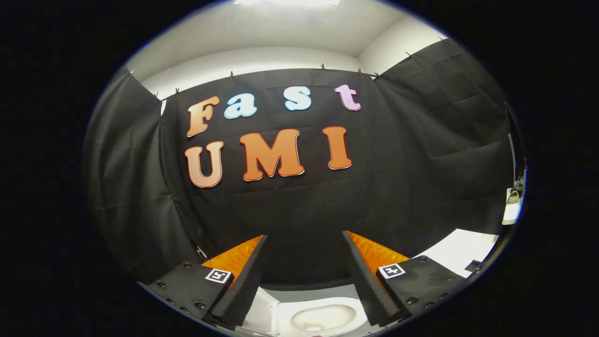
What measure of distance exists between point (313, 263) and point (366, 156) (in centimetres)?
95.8

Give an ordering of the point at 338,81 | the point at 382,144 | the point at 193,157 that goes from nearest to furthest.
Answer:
the point at 193,157, the point at 382,144, the point at 338,81

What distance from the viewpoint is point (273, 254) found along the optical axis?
909 millimetres

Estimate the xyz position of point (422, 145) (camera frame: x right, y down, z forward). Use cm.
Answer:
(91.3, -25.5, 89.8)

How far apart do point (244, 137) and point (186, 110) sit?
73.9 cm

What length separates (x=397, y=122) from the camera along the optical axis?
1085 millimetres

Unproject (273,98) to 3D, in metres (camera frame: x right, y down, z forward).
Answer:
(-0.229, -0.663, 1.023)

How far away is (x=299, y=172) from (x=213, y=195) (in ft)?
1.992

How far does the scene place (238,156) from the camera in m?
0.900

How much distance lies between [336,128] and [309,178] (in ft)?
1.486

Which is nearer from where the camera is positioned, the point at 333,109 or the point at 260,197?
the point at 260,197

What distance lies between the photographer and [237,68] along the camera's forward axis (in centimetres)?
129.8

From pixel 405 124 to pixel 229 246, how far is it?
1.783 meters

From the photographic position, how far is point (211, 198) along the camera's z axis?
0.892 meters

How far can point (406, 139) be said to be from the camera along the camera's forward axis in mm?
1019

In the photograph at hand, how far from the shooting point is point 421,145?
908 millimetres

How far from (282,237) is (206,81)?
77.12 inches

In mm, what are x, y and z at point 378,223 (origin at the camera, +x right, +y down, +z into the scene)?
(526, 392, 946)

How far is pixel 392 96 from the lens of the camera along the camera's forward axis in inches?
44.26

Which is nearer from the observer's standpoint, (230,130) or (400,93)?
(230,130)

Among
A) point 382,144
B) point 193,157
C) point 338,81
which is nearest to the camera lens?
point 193,157

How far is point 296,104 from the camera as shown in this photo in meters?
1.027
